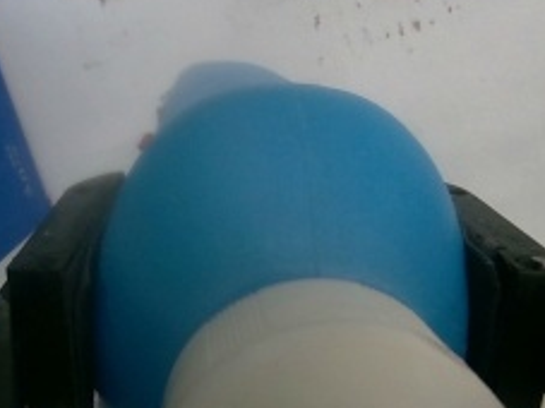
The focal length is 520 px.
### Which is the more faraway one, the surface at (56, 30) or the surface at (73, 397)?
surface at (56, 30)

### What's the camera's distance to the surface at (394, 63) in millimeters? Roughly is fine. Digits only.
338

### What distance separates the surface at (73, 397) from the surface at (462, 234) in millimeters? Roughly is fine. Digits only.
68

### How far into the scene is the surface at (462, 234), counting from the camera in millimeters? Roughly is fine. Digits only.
93

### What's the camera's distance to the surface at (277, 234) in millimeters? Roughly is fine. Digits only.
74

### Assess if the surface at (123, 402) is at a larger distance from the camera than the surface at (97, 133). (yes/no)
no

